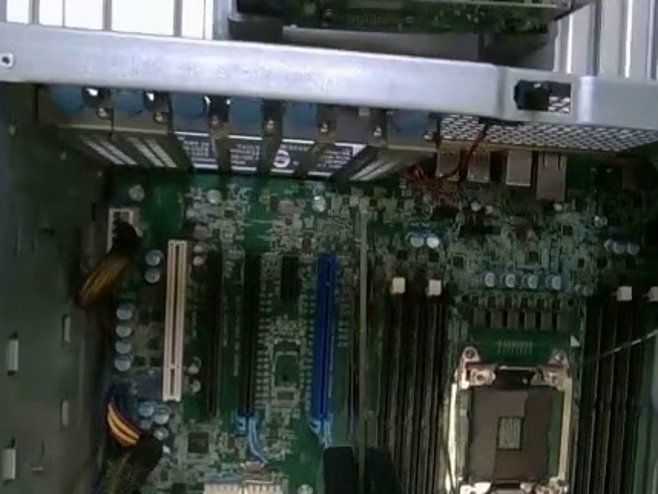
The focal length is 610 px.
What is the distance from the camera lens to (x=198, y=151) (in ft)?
0.881

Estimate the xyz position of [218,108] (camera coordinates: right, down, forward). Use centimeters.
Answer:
(-4.0, -5.0, 22.2)

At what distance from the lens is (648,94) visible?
208 mm

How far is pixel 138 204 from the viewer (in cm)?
32.8

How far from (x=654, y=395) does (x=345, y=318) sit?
0.199 metres

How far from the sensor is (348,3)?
29.4 centimetres

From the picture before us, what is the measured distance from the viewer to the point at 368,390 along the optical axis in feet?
1.134

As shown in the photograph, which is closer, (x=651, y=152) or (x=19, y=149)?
(x=19, y=149)

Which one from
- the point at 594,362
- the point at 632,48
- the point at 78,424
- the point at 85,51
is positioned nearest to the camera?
the point at 85,51

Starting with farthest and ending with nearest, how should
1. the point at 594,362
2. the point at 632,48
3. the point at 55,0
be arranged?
the point at 632,48 > the point at 594,362 > the point at 55,0

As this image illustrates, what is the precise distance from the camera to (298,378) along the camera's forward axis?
1.117 ft

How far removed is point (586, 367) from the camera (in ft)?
1.193

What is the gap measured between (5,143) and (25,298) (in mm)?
57

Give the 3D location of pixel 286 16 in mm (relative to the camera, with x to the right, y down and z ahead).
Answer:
(-22, -116, 309)

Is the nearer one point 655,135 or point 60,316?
point 655,135

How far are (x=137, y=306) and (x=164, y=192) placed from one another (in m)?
0.064

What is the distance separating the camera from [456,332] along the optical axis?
13.93 inches

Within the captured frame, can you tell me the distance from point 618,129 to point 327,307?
17.5 centimetres

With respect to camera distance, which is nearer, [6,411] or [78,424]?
[6,411]

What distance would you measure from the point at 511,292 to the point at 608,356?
0.074 meters

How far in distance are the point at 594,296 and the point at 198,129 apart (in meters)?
0.260

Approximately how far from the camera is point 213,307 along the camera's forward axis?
1.070 ft

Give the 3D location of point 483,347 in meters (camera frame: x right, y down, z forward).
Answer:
(0.091, 0.059, 0.356)
